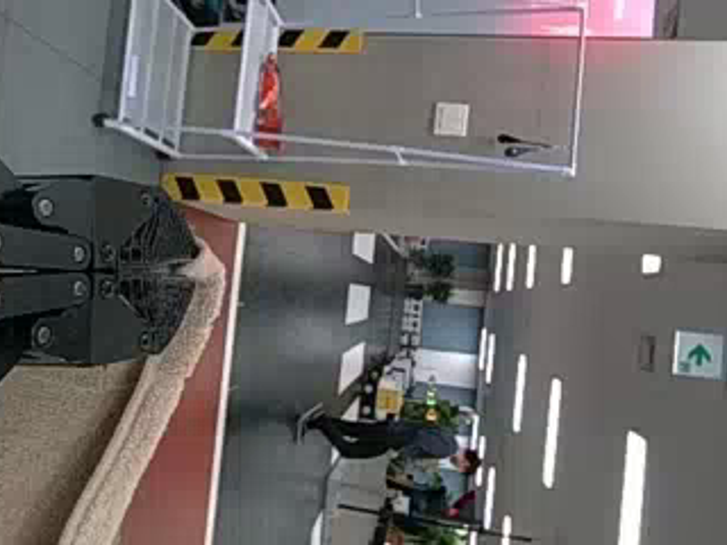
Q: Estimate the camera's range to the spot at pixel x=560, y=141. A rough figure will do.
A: The camera is 178 cm from the spot at pixel x=560, y=141.
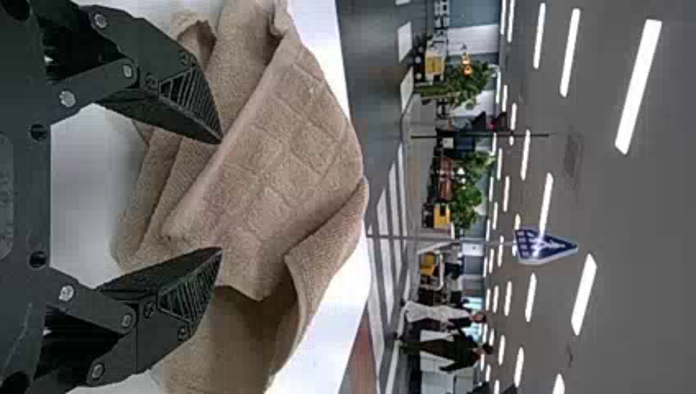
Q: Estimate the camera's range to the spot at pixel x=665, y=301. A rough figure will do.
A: The camera is 296 cm from the spot at pixel x=665, y=301.
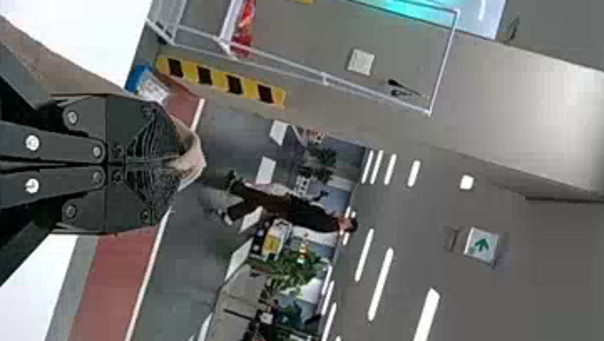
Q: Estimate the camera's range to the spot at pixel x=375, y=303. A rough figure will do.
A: The camera is 625 cm from the spot at pixel x=375, y=303.
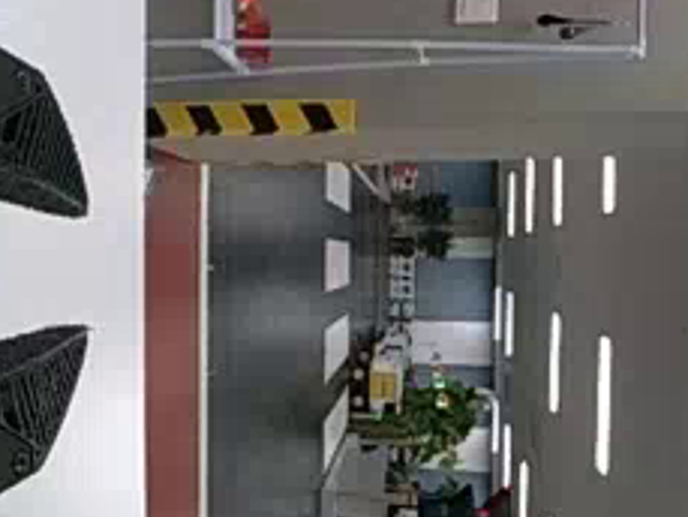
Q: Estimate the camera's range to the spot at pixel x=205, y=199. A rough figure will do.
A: The camera is 304 cm from the spot at pixel x=205, y=199.
